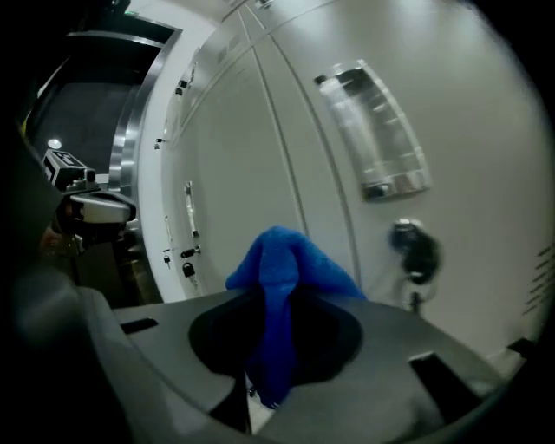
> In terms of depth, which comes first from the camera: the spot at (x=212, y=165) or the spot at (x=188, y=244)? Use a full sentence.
Of the spot at (x=212, y=165) and the spot at (x=188, y=244), the shallower in depth is the spot at (x=212, y=165).
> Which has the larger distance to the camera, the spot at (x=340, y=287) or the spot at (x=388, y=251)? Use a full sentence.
Of the spot at (x=340, y=287) and the spot at (x=388, y=251), the one with the larger depth is the spot at (x=340, y=287).
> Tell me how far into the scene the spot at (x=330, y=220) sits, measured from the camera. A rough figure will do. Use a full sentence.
Seen from the camera, the spot at (x=330, y=220) lies at a depth of 3 inches.
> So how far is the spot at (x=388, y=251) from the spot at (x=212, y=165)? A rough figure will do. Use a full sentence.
A string stretched from the spot at (x=388, y=251) to the spot at (x=212, y=165) would measure 8 inches.
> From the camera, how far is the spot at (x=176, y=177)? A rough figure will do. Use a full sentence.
Relative to the camera, the spot at (x=176, y=177) sits at a depth of 11 inches.
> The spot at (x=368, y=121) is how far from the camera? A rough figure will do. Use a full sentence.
From the viewpoint of this photo, the spot at (x=368, y=121) is 2 inches away.
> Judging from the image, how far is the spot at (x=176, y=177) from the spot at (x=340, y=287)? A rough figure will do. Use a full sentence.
In the real scene, the spot at (x=176, y=177) and the spot at (x=340, y=287) are separated by 16 inches, point to point.
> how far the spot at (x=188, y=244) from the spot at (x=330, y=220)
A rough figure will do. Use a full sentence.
In the real scene, the spot at (x=188, y=244) and the spot at (x=330, y=220) are separated by 13 inches, point to point.
